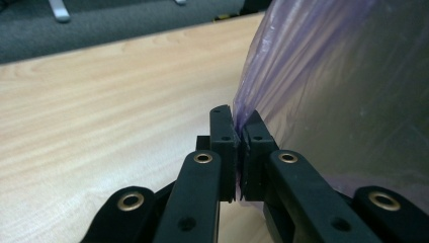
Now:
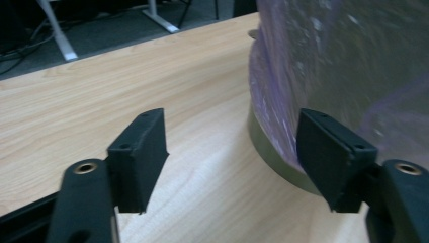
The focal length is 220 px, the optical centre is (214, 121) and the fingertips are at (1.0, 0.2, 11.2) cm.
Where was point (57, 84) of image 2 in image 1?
[12, 94]
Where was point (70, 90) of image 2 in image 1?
[30, 107]
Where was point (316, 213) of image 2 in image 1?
out of view
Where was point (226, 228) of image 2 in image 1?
out of view
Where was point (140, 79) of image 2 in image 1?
[128, 98]
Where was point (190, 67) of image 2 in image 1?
[195, 85]
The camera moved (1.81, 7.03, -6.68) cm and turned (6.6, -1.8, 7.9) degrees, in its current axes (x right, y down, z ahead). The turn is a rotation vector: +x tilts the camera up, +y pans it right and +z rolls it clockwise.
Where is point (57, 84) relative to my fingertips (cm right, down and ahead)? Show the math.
In image 1: (12, 94)
Lens distortion: small
Without the rotation = (12, 94) rotated by (-6.6, 1.8, -7.9) degrees = (24, 146)
Disparity in y = 146 - 84 = 62 px
Pixels from centre = 146 - 121 = 25 px
Depth = (focal length × move down - pixels from centre × move ahead) / disparity = (220 × 7.03 - 25 × (-6.68)) / 62 = (1546.6 - (-167)) / 62 = 1713.6 / 62 = 27.6 cm
Right of the camera ≈ -19.9 cm
Down from the camera ≈ -4.7 cm
From the fingertips = (right, down, depth) - fingertips = (-19.9, -4.7, 27.6) - (1.0, 0.2, 11.2) = (-20.9, -4.9, 16.4) cm
Between the fingers? no
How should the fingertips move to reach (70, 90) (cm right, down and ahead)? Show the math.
In image 1: (30, 107)
Lens distortion: small
Without the rotation = (30, 107) rotated by (-6.6, 1.8, -7.9) degrees = (42, 157)
Disparity in y = 157 - 90 = 67 px
Pixels from centre = 157 - 121 = 36 px
Depth = (focal length × move down - pixels from centre × move ahead) / disparity = (220 × 7.03 - 36 × (-6.68)) / 67 = (1546.6 - (-240.48)) / 67 = 1787.08 / 67 = 26.7 cm
Right of the camera ≈ -17.7 cm
Down from the camera ≈ -3.8 cm
From the fingertips = (right, down, depth) - fingertips = (-17.7, -3.8, 26.7) - (1.0, 0.2, 11.2) = (-18.7, -4.0, 15.5) cm
Between the fingers? no
